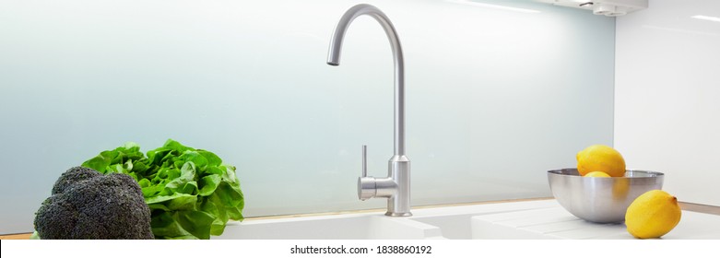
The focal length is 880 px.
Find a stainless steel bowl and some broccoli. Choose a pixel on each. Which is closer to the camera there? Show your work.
Stainless steel bowl: at (600, 193), depth ≈ 139.3 cm
Broccoli: at (94, 207), depth ≈ 117.2 cm
Depths: 117.2 < 139.3
Closer to the camera: broccoli
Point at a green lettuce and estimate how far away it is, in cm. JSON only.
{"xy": [178, 187], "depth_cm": 133.3}
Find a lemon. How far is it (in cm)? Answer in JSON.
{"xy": [653, 215], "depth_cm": 128.9}
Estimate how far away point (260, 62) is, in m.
1.605
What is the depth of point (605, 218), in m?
1.416
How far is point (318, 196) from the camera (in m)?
1.651
